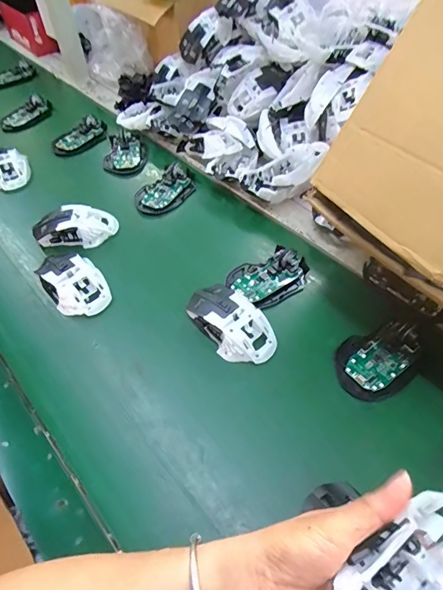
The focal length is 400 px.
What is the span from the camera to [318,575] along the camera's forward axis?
238mm

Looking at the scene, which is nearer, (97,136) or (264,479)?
(264,479)

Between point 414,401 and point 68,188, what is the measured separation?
0.595 metres

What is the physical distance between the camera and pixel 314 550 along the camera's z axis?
0.238 metres

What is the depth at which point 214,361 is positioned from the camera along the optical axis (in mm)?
450

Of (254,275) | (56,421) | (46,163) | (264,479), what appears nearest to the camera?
(264,479)

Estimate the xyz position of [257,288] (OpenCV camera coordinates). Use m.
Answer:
(0.046, -0.008, 0.497)

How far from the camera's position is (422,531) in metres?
0.263

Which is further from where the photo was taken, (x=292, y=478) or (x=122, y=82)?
(x=122, y=82)

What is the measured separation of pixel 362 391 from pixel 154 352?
23.3 centimetres

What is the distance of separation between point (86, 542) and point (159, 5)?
82.5 centimetres

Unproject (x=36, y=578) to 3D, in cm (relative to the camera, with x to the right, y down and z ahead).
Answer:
(-13.5, 20.6, 28.7)

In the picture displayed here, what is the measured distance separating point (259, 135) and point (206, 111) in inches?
4.24

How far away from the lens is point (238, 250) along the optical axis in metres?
0.598

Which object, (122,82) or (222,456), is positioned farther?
(122,82)

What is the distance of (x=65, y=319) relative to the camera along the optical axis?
49.2cm

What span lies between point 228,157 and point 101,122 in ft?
0.964

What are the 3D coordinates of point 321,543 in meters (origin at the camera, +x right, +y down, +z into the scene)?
(0.060, 0.150, 0.238)

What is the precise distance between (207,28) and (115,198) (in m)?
0.359

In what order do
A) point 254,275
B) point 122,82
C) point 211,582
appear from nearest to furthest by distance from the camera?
point 211,582 → point 254,275 → point 122,82

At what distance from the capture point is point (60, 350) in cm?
46.6

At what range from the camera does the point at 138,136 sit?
0.722 m

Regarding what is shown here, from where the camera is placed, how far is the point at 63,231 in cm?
54.7
